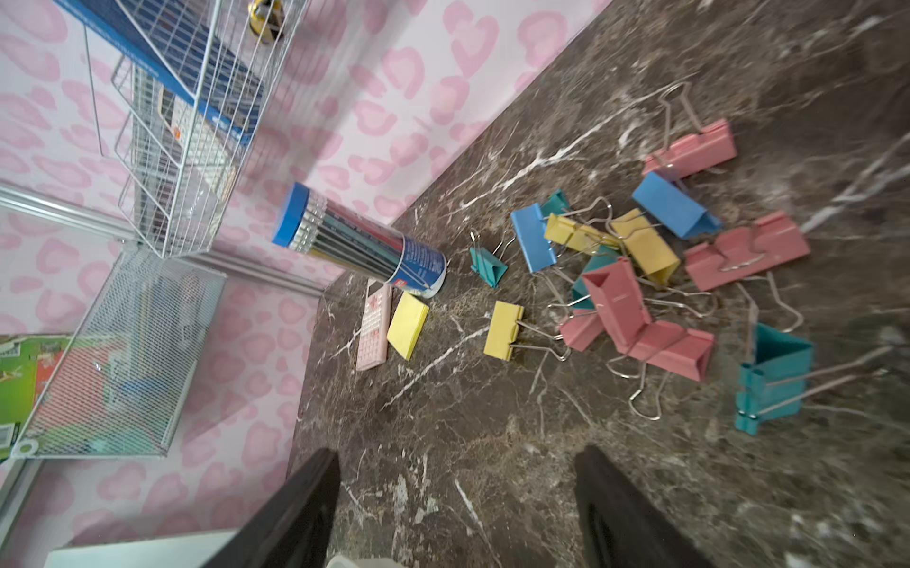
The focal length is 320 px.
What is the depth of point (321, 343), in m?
0.766
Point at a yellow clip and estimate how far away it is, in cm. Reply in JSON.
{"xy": [655, 257], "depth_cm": 21.1}
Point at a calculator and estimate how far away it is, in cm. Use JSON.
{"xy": [377, 306], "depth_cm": 54.0}
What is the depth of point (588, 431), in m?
0.234
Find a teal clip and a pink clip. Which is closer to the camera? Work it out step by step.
Teal clip: pixel (785, 353), depth ≈ 14.2 cm
Pink clip: pixel (747, 251), depth ≈ 17.8 cm
Comparison: 14.2 < 17.8
Closer: teal clip
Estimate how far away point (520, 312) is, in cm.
30.6
